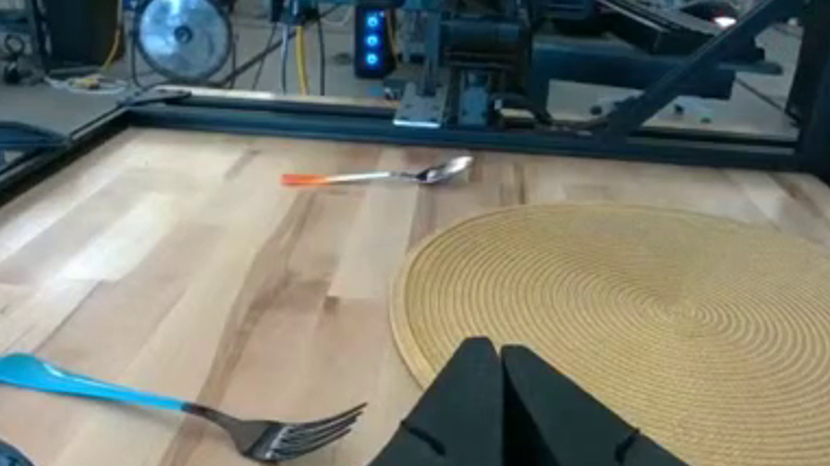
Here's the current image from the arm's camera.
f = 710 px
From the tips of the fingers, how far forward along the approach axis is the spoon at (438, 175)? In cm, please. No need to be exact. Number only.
36
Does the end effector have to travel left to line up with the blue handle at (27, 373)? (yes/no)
Yes.
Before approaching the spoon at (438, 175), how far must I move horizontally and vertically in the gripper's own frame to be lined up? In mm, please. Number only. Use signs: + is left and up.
[14, -58]
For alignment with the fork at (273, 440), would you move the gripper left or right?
left
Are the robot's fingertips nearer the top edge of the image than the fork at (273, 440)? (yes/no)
Yes.
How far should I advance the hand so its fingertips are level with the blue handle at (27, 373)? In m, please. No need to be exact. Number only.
0.16
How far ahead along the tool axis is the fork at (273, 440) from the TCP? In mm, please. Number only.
132
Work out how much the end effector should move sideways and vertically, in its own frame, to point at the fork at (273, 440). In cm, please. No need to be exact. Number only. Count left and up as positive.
[8, -11]
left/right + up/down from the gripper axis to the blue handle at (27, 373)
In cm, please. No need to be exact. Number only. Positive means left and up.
[19, -9]
